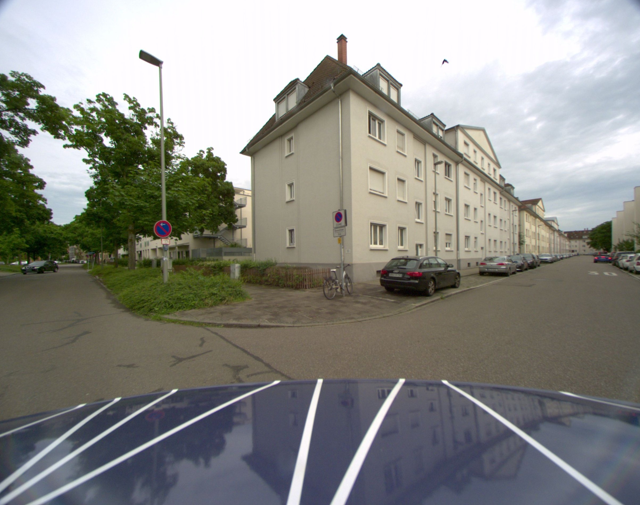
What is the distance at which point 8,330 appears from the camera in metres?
5.94

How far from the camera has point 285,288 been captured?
35.9ft

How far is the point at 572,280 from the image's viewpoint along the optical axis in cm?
1490

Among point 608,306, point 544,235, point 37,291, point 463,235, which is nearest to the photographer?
point 608,306

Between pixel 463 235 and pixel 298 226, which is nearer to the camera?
pixel 298 226

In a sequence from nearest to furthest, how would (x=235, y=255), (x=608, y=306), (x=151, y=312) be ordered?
1. (x=151, y=312)
2. (x=608, y=306)
3. (x=235, y=255)

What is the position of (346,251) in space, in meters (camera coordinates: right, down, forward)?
(1.49, -0.02, 13.44)

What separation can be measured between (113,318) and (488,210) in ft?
112

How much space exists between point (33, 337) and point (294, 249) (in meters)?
11.7

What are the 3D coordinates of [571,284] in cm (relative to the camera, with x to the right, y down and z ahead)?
(1354, 172, 1296)

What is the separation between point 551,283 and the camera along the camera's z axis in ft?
43.8

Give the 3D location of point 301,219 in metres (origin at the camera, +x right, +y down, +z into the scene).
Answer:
(-1.16, -2.03, 15.15)

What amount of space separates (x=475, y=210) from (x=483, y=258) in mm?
6481

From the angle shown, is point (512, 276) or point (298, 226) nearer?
point (298, 226)

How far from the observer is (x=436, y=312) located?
7.12 m

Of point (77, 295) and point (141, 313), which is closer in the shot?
point (141, 313)

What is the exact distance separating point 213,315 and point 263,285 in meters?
5.45

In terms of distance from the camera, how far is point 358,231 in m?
12.4

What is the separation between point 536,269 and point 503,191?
13.0 metres

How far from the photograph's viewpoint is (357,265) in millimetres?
12362

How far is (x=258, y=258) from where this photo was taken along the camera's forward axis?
19.3 m

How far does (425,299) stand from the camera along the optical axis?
844 cm

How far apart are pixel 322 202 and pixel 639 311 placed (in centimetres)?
1166
